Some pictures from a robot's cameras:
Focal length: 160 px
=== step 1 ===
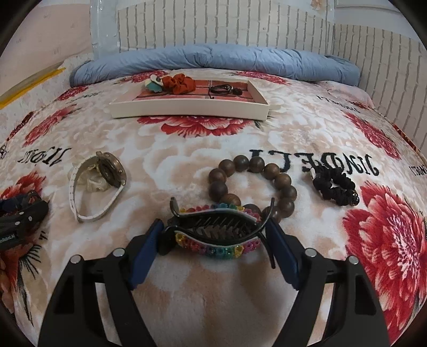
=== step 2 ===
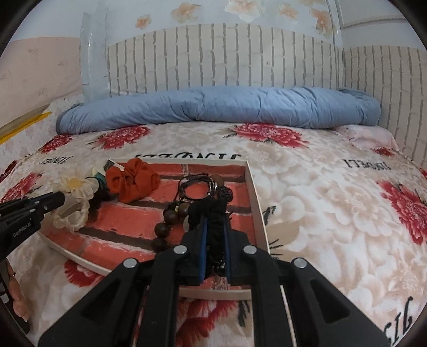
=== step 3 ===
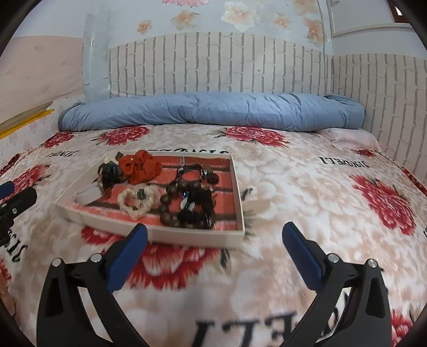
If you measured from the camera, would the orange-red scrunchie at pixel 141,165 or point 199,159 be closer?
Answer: the orange-red scrunchie at pixel 141,165
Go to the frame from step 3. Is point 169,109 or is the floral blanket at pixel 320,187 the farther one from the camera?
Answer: point 169,109
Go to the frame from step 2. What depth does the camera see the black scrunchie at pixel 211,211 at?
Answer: ~11.6 cm
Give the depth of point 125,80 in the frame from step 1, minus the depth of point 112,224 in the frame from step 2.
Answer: 42.2 cm
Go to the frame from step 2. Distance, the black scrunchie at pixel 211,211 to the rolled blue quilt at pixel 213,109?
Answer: ~61.7 cm
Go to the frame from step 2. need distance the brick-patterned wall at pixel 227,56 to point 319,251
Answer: ~112.9 cm
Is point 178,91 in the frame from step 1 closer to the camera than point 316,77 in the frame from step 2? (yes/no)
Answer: yes
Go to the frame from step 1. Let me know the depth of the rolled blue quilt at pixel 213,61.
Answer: ~73.1 cm
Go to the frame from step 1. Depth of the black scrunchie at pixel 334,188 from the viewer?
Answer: ~14.9 cm
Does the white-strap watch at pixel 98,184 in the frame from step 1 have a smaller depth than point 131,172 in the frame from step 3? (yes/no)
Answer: yes
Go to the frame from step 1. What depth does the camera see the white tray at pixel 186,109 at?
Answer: ~29.1 cm
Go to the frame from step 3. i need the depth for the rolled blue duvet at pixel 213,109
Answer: ~73.8 cm
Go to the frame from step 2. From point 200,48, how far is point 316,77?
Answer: ~84.9 cm
